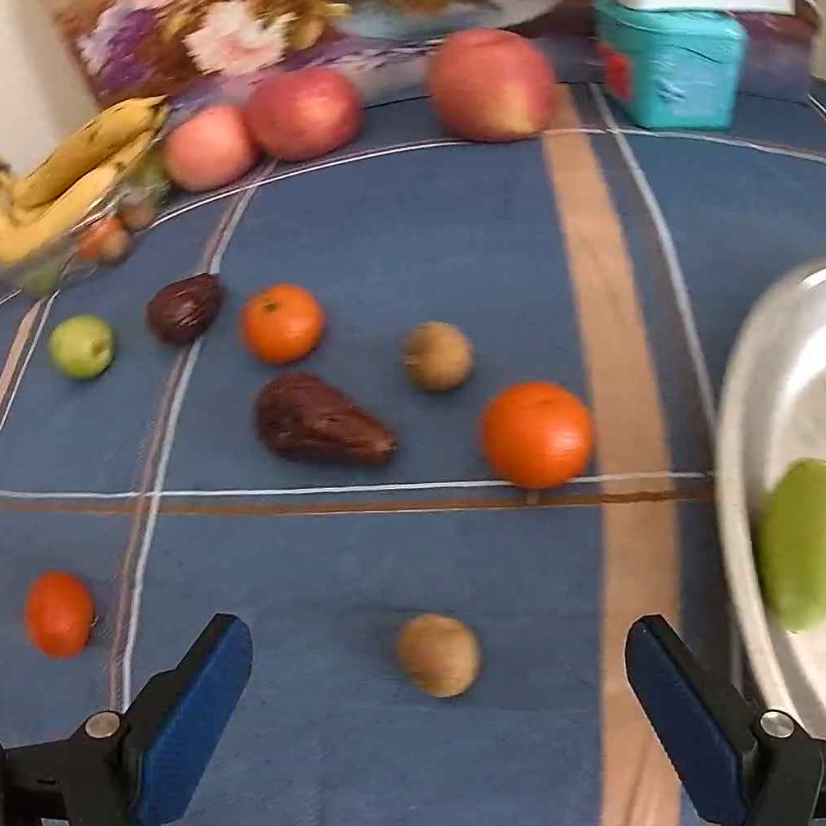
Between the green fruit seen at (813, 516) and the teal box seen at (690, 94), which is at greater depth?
I think the teal box.
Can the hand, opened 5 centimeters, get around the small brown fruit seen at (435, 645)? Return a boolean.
True
